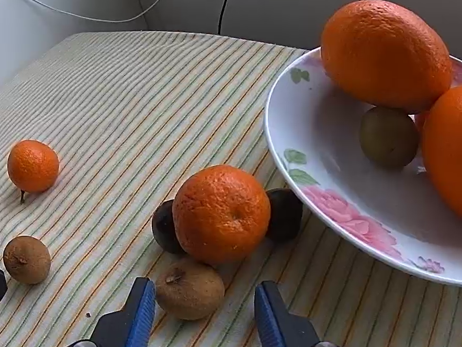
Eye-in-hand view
If the kiwi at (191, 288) were picked up and set down at the flowered white plate at (394, 215), it would have traveled across the image to the right.
In image terms, the vertical direction the kiwi must move to reach the flowered white plate at (394, 215) is up.
